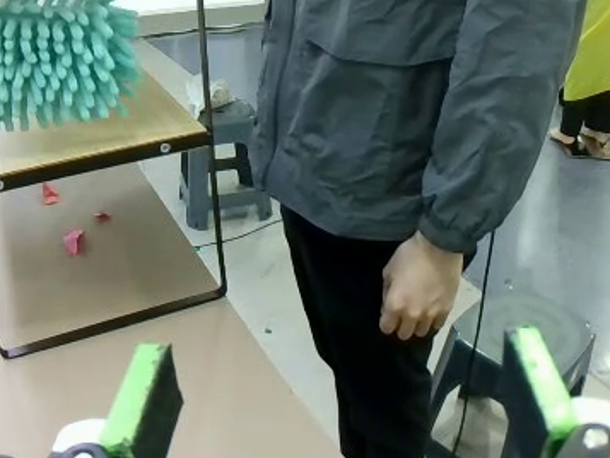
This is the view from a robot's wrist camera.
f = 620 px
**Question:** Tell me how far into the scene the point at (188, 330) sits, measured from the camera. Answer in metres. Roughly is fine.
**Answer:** 0.52 metres

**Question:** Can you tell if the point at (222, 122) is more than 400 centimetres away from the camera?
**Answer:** no

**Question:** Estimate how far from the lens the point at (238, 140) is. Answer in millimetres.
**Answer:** 2314 millimetres

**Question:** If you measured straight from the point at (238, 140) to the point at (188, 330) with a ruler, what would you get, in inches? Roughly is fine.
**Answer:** 73 inches

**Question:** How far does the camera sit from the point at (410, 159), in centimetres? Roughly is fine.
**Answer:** 63 centimetres

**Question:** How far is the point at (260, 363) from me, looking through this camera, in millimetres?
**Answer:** 486 millimetres

